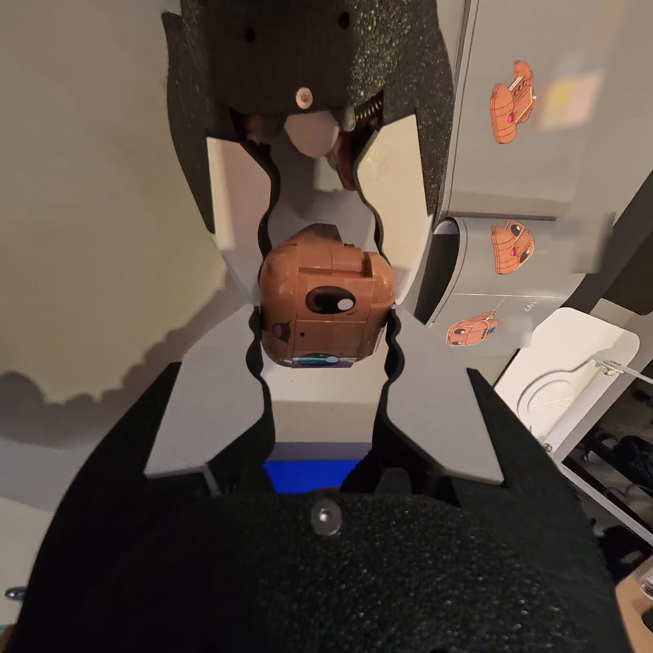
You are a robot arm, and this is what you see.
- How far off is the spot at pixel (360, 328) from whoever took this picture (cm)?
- About 12.7 centimeters.
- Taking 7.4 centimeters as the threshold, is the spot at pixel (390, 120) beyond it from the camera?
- Yes.
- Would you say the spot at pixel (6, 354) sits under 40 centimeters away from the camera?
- Yes.
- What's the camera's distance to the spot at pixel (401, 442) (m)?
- Looks like 0.068 meters.
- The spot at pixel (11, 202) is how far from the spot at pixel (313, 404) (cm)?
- approx 30.6 centimeters
